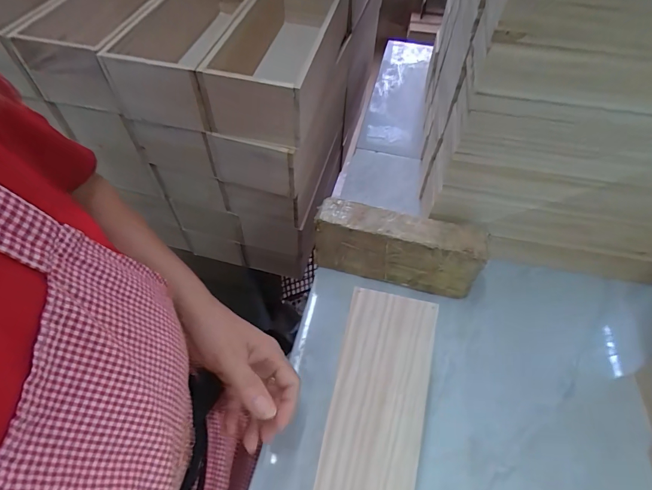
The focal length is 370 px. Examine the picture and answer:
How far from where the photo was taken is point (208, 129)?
0.499m

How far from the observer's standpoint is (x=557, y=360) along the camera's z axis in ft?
1.527

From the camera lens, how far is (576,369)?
1.502 ft

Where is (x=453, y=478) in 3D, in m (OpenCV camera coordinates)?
(0.132, 0.242, 0.384)

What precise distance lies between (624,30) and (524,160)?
0.135 meters

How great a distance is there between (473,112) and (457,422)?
33.0 centimetres

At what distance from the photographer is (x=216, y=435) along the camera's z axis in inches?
15.68

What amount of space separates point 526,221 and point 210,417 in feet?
1.431

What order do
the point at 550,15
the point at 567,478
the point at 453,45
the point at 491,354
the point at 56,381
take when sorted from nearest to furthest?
the point at 56,381, the point at 550,15, the point at 567,478, the point at 491,354, the point at 453,45

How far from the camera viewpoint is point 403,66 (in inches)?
33.59

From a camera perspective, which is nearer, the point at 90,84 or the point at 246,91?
the point at 246,91

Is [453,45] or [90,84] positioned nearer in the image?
[90,84]

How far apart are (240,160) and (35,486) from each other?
16.65 inches

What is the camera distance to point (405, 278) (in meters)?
0.493

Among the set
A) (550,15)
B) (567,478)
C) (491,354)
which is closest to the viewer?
(550,15)

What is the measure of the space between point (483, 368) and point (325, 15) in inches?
23.87

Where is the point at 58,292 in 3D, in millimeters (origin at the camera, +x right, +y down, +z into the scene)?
(-150, 27, 206)

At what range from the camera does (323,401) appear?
0.419 m

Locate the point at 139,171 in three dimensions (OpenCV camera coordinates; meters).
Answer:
(-0.313, -0.124, 0.619)

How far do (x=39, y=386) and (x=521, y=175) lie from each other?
44.0 cm

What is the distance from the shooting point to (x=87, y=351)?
0.213m

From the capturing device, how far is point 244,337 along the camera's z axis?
0.347m

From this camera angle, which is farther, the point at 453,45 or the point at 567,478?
the point at 453,45
